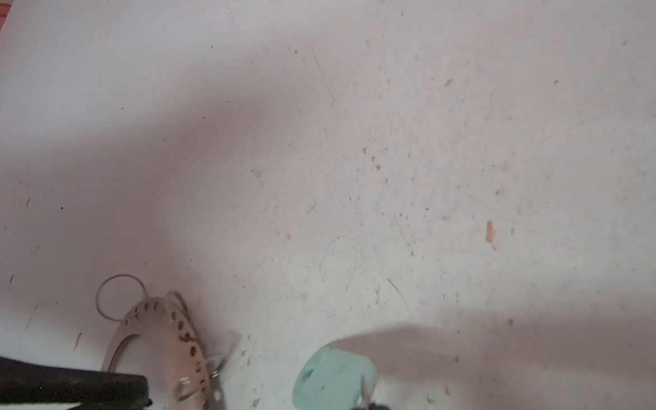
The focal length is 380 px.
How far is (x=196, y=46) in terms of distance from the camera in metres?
0.27

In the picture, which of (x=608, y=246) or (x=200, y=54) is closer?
(x=608, y=246)

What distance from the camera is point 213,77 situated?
24.7 cm

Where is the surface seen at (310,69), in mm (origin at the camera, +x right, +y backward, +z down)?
(-8, -199, -66)

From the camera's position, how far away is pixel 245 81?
22.7cm

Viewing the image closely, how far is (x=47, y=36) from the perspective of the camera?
453mm

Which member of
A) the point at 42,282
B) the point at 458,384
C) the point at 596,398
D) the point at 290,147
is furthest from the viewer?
the point at 42,282

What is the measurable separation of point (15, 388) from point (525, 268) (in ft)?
0.53

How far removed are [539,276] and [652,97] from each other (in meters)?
0.06

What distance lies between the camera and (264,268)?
0.18 meters

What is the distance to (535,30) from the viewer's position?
13.6 cm

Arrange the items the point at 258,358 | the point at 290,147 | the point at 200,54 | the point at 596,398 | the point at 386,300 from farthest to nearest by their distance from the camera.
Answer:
the point at 200,54, the point at 290,147, the point at 258,358, the point at 386,300, the point at 596,398

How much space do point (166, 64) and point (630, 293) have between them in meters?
0.30

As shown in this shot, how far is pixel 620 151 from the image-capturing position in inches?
4.29

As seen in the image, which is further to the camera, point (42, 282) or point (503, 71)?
point (42, 282)

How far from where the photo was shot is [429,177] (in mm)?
143

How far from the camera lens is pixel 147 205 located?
24.4 cm

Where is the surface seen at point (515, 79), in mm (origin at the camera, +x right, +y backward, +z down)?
(70, -135, -44)

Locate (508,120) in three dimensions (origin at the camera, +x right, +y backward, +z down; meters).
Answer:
(0.066, -0.132, -0.029)

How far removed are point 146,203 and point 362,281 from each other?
6.40 inches

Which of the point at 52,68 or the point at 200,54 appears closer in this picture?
the point at 200,54

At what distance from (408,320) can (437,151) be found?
61 millimetres

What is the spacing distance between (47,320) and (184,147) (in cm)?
14.5
